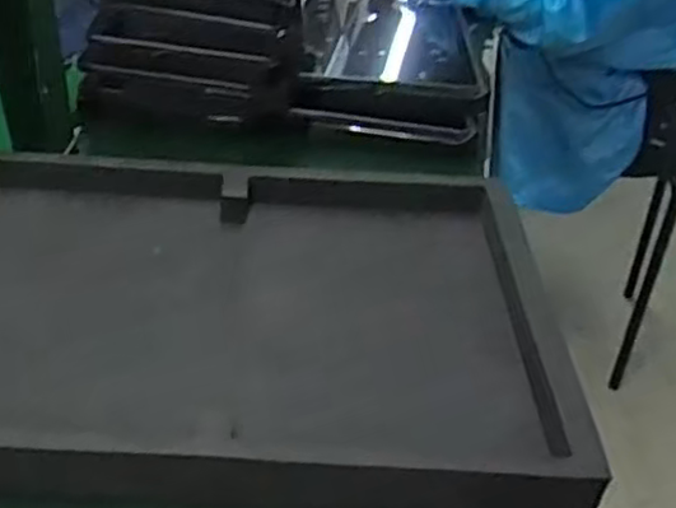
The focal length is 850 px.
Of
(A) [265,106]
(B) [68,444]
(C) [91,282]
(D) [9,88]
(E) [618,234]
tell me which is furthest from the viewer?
(E) [618,234]

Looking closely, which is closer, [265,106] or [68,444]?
[68,444]

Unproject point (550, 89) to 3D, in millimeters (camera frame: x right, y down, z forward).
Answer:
(280, -218, 1174)

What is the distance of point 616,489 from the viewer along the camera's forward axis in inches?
54.55

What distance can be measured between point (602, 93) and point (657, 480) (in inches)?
25.56

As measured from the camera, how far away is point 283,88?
74.7 cm

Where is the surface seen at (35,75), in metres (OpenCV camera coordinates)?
(-0.231, -0.136, 0.629)

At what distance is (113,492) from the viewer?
45.9cm

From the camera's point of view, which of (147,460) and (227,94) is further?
(227,94)

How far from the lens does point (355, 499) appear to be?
18.38 inches

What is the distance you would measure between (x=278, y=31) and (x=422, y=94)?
13.8 centimetres

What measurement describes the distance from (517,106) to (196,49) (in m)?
0.597

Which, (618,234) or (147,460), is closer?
(147,460)

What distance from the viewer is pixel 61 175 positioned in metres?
0.630

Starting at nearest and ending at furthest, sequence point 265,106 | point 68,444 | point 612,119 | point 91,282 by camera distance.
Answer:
point 68,444, point 91,282, point 265,106, point 612,119

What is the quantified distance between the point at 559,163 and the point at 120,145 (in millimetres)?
688

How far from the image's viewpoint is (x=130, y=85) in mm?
759

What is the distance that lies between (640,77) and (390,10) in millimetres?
374

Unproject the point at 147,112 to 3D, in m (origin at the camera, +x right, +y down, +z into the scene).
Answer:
(-0.175, -0.130, 0.767)

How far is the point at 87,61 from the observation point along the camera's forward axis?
0.749 metres

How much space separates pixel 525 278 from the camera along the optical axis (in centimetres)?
58.2

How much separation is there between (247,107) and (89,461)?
1.272ft

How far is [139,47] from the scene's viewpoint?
736 millimetres
